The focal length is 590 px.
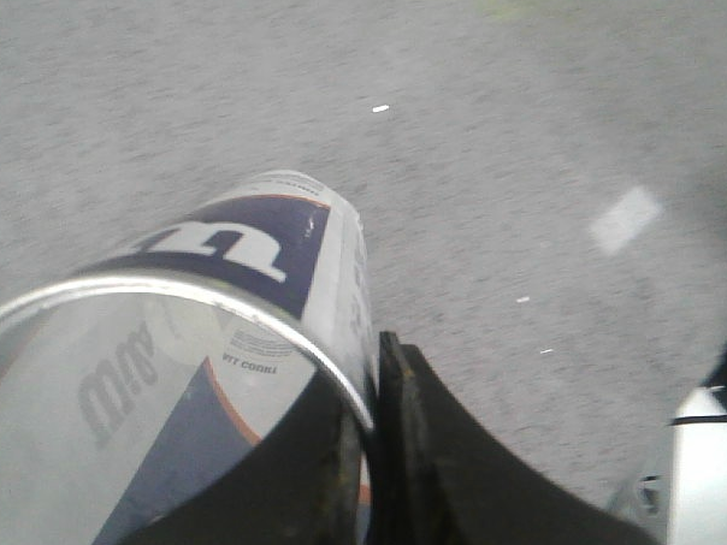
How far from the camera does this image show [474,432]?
83 mm

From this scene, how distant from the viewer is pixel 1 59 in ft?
1.08

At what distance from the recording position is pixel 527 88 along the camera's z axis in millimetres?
441

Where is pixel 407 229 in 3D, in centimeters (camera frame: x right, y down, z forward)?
(2.8, -2.8, 37.6)

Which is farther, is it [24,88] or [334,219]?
[24,88]

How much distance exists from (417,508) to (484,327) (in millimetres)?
304

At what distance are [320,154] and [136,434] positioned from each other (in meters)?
0.25

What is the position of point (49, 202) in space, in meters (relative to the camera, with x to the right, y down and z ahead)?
(-0.166, -0.037, 0.316)

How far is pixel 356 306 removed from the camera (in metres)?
0.14

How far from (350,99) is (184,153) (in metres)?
0.12

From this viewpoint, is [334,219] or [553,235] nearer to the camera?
[334,219]

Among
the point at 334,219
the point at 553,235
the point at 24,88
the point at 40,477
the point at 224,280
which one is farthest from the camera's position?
the point at 553,235

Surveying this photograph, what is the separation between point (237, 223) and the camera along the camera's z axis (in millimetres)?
133

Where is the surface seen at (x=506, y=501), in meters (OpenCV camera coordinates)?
(0.016, 0.025, 0.066)

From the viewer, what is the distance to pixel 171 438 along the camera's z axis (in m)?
0.15

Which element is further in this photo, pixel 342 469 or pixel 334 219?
pixel 334 219

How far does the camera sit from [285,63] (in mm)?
383

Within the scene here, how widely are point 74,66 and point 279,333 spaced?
1.042 ft

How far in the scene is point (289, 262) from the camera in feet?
0.40

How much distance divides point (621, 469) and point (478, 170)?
213mm

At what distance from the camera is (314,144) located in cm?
37.3

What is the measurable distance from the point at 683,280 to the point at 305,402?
41.8 centimetres

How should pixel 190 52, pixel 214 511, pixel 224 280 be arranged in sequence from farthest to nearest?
pixel 190 52 → pixel 224 280 → pixel 214 511
